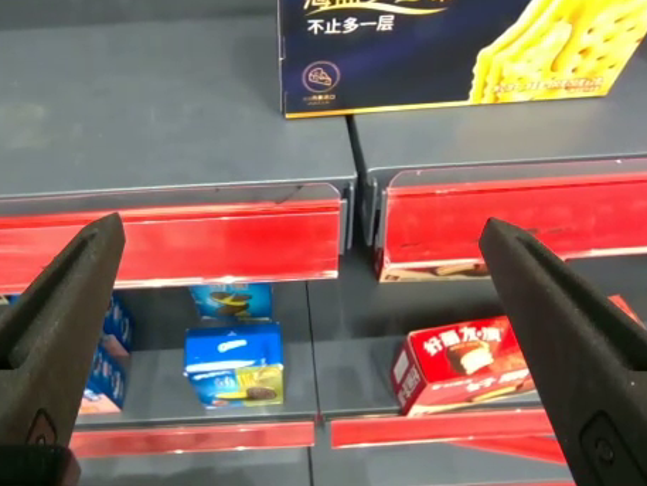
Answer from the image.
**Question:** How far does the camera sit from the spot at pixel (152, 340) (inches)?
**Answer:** 22.3 in

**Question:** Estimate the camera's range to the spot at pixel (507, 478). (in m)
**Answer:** 0.594 m

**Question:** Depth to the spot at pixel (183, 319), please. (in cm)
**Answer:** 58.3 cm

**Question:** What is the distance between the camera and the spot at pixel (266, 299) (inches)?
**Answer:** 21.8 in

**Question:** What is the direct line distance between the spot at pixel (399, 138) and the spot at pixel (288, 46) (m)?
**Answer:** 0.066 m

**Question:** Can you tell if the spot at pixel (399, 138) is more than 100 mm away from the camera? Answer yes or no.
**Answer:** yes

